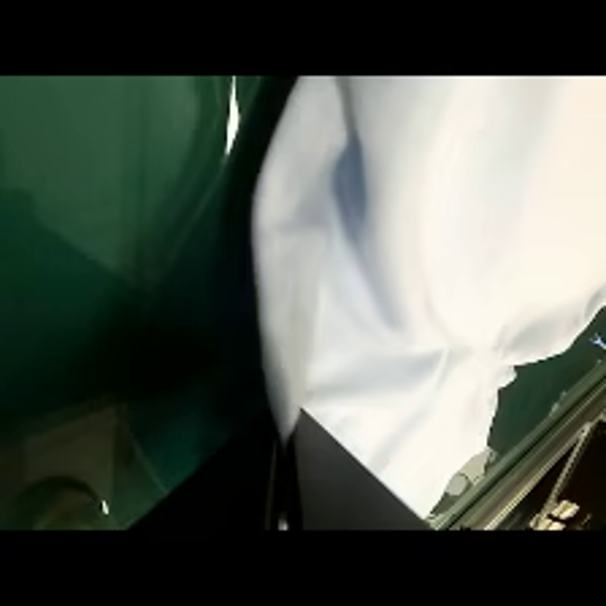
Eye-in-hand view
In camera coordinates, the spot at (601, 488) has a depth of 682 millimeters.
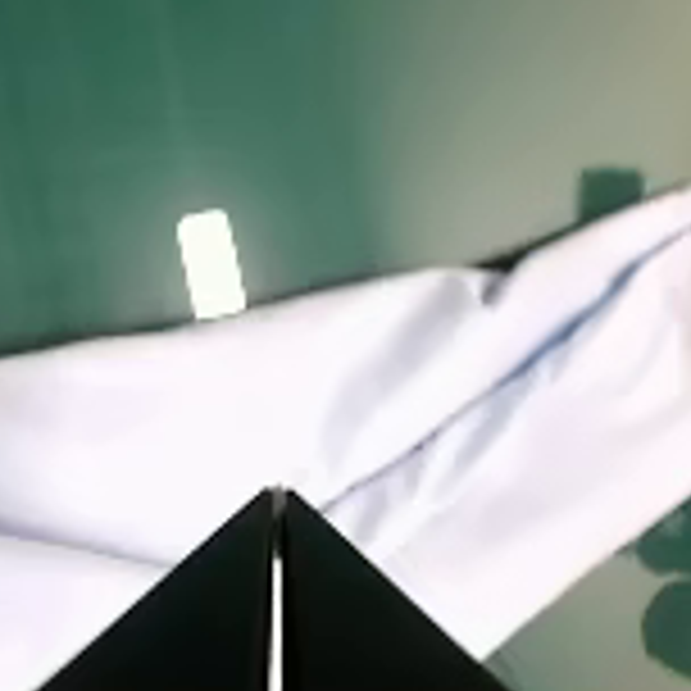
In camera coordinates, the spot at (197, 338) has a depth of 365 millimeters.
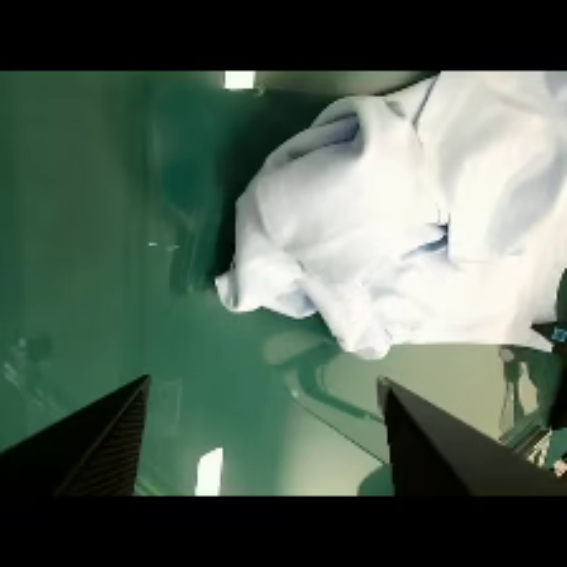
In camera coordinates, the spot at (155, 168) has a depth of 272 millimeters.
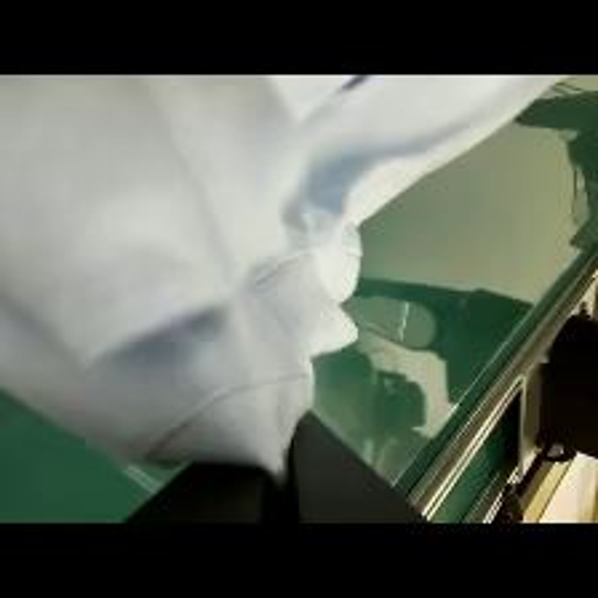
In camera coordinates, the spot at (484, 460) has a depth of 610 millimeters.
